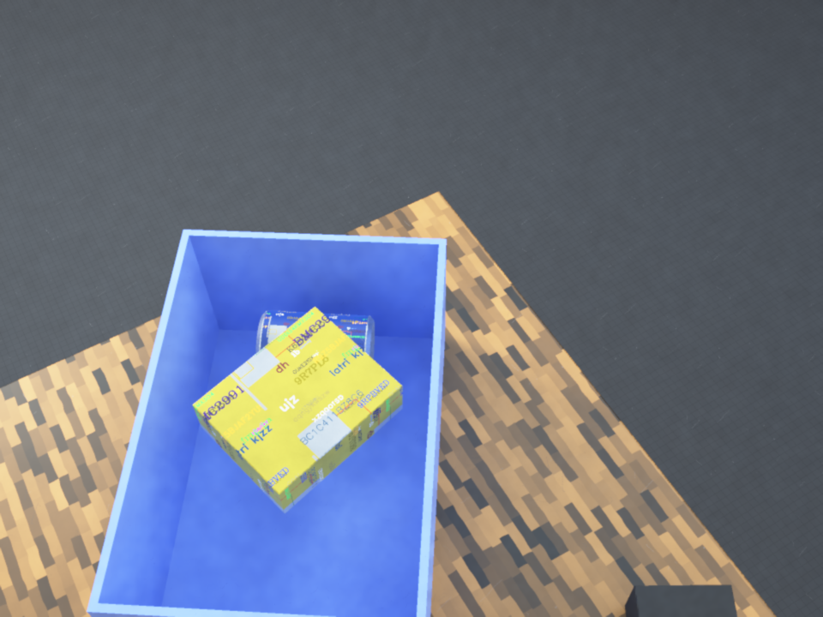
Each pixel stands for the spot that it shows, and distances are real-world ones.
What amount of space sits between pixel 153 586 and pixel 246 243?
0.34m

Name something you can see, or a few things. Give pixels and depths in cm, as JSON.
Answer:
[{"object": "box", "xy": [299, 408], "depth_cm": 85.4}]

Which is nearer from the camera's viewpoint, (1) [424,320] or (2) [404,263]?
(2) [404,263]

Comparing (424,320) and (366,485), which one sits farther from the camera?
(424,320)

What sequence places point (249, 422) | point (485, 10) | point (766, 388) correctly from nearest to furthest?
point (249, 422) < point (766, 388) < point (485, 10)

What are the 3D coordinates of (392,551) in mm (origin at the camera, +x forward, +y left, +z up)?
(953, 19, -235)

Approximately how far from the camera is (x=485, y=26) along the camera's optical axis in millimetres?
2629

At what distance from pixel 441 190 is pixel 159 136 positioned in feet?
2.34

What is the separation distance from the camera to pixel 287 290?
1035 mm

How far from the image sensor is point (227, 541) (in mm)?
962

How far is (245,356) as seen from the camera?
1.08 m

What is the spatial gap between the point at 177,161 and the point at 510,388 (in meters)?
1.53

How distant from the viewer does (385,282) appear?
3.323 ft

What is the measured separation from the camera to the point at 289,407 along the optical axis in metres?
0.85

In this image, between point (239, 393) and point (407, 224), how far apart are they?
40.2 cm

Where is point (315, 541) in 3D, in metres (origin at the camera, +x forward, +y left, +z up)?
(0.961, 0.093, -0.227)

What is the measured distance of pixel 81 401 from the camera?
3.477 feet

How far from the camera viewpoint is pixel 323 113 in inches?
96.50
